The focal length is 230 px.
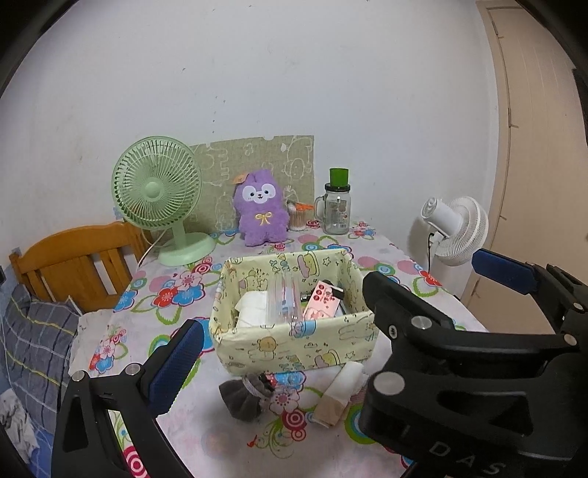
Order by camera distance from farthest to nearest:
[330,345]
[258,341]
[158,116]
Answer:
[158,116] → [330,345] → [258,341]

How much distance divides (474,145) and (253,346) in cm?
123.5

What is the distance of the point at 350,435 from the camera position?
0.19 meters

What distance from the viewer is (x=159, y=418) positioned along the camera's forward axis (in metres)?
0.19

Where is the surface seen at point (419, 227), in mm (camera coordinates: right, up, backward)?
(536, 127, -882)

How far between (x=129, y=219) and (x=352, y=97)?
72.2cm

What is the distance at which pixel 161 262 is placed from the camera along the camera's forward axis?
52.8 centimetres

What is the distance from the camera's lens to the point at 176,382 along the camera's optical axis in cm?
7.6

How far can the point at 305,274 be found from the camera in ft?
1.20

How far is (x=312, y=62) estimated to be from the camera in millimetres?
496

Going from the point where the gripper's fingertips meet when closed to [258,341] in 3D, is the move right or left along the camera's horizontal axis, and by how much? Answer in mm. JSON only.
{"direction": "left", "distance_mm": 38}

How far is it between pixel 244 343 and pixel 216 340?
3.0 centimetres

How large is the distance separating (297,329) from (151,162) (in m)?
0.42

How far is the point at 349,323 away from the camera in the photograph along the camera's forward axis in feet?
0.75

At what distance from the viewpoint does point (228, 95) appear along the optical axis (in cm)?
50.3

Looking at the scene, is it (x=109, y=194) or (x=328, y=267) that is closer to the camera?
(x=328, y=267)

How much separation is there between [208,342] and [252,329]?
14.8 cm

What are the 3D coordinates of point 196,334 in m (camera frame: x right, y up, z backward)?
(-0.050, -0.039, -0.102)

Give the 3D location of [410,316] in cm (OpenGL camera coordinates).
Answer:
(4.0, -2.1, -7.0)

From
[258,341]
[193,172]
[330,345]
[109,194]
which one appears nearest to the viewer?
[258,341]

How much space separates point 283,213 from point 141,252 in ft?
1.57

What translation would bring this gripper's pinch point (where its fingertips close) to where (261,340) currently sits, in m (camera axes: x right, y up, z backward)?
(-0.036, -0.051, -0.088)

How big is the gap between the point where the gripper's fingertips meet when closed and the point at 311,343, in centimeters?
12.7

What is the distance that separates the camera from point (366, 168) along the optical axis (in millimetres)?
709

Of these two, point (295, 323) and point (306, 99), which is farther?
point (306, 99)

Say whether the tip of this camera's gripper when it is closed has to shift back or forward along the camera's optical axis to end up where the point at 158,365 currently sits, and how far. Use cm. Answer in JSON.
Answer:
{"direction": "back", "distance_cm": 6.1}

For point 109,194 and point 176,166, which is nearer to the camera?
point 176,166
